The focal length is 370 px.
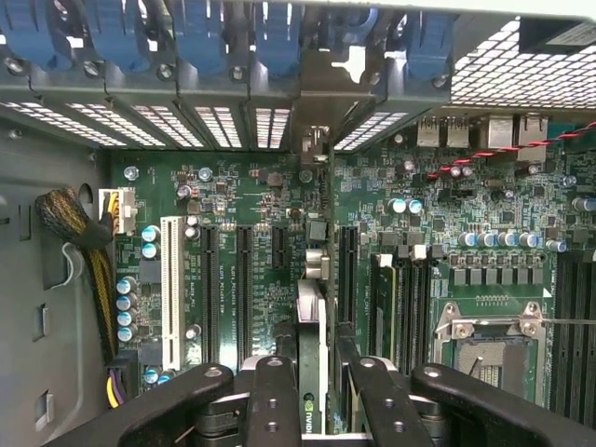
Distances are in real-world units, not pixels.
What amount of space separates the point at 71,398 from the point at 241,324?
9.2 cm

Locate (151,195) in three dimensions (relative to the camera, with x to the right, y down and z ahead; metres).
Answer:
(-0.084, -0.019, 0.212)

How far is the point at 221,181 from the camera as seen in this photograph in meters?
0.216

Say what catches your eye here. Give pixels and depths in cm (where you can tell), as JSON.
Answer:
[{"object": "gpu", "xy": [309, 363]}, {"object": "motherboard", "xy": [243, 279], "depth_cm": 21.7}]

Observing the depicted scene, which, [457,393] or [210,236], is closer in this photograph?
[457,393]

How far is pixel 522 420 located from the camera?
80 mm

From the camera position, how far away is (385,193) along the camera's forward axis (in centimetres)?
22.5

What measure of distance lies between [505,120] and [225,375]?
192 millimetres

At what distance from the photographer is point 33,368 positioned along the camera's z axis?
0.492 ft

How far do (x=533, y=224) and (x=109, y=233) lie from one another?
248 mm

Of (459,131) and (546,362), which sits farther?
(546,362)

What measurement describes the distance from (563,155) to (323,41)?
21.0 cm

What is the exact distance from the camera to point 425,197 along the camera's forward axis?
227 mm

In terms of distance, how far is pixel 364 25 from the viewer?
99 millimetres

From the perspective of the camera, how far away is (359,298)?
22.6cm

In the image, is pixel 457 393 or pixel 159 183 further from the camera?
pixel 159 183

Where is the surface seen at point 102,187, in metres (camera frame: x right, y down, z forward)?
(-0.111, -0.023, 0.208)

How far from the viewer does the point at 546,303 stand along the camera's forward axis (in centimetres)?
23.9
